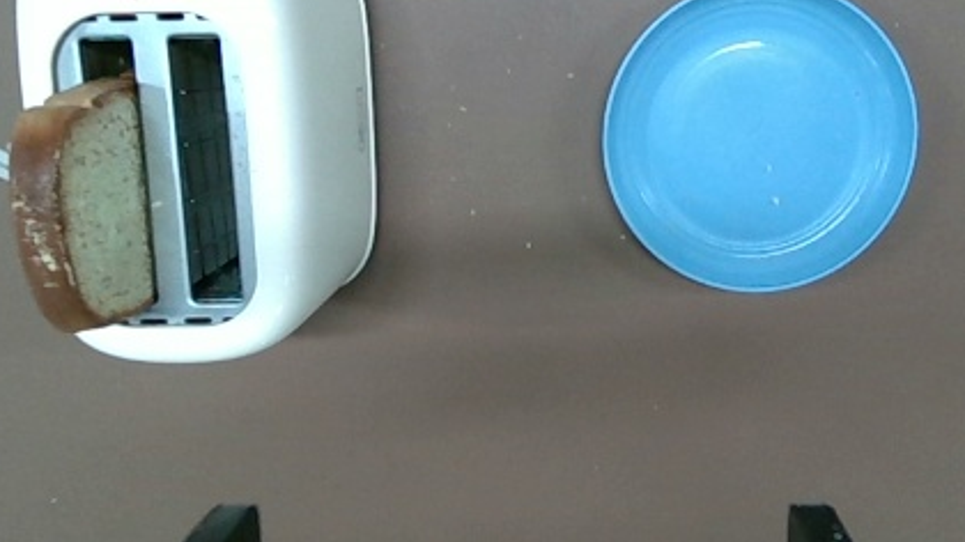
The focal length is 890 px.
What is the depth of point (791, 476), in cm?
62.0
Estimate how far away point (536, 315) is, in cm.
60.0
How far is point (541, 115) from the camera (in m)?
0.579
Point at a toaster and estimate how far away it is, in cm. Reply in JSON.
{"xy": [233, 10], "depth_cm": 40.9}
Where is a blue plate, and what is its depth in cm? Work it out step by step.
Pixel: (763, 113)
Edge pixels: (605, 134), (917, 134)
Size in pixels = 917 - 605 = 312 px
Actual size ~ 19.7 cm
Distance from the camera = focal length * actual size / size in pixels = 890 * 19.7 / 312 = 56.2 cm
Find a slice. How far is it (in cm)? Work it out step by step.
Pixel: (79, 187)
Edge pixels: (69, 90), (91, 326)
Size in pixels = sqrt((91 - 69)**2 + (326 - 90)**2) = 237 px
Actual size ~ 10.2 cm
Distance from the camera = focal length * actual size / size in pixels = 890 * 10.2 / 237 = 38.3 cm
